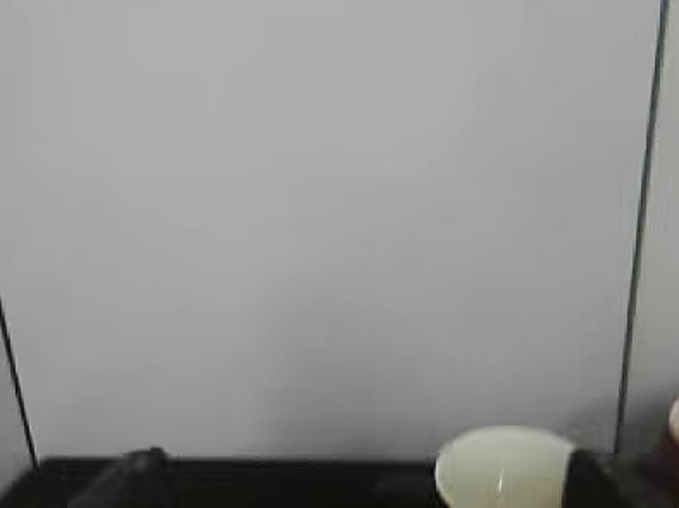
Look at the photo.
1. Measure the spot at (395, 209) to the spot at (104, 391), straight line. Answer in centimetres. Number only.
22.4
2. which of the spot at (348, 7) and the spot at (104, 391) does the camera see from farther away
spot at (104, 391)
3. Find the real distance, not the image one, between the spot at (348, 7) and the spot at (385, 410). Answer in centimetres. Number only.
24.3
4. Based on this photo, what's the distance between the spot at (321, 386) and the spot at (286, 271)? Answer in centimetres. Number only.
7.9
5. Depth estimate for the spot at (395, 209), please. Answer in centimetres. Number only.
48.8
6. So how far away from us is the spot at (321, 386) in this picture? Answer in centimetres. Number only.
53.0
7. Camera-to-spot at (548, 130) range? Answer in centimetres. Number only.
46.2
